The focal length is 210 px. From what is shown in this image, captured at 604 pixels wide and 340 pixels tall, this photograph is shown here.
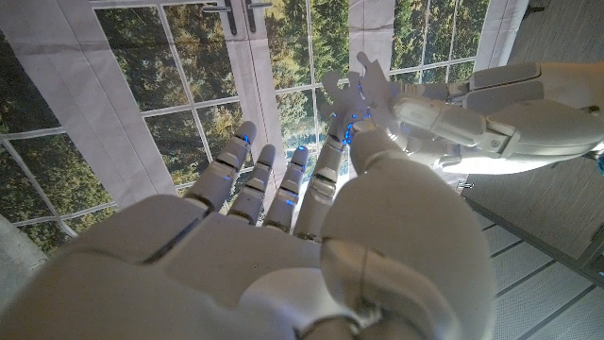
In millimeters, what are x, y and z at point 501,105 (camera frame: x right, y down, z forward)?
(164, -56, 177)

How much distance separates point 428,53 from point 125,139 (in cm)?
91.8

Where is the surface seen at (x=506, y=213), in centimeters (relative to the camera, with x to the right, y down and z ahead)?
(166.9, 28.0, 175.8)

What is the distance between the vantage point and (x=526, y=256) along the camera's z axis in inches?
59.98

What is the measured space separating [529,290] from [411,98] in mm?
1994

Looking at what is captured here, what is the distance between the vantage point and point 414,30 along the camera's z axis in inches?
25.74

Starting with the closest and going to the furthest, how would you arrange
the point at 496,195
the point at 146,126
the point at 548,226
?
1. the point at 146,126
2. the point at 548,226
3. the point at 496,195

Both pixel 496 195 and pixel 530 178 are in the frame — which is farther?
pixel 496 195

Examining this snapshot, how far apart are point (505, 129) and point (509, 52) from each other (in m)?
1.045

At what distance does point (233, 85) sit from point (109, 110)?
280mm

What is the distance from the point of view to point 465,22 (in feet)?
2.313

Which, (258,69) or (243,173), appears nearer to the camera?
(258,69)

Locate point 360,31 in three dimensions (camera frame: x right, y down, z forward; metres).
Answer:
(0.157, -0.381, 0.599)

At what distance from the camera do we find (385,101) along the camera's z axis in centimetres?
15.2

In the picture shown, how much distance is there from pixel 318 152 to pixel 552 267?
1906 mm

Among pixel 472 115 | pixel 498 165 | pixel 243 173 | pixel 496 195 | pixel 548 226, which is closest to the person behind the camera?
pixel 472 115

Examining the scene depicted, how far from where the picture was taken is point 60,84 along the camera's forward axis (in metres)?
0.439

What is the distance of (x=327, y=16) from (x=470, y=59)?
58.9cm

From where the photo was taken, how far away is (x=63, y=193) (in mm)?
525

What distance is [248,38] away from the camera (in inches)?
20.24

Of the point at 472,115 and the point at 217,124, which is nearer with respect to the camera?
the point at 472,115

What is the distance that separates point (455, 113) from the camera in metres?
0.140

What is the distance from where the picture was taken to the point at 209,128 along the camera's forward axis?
1.879 ft
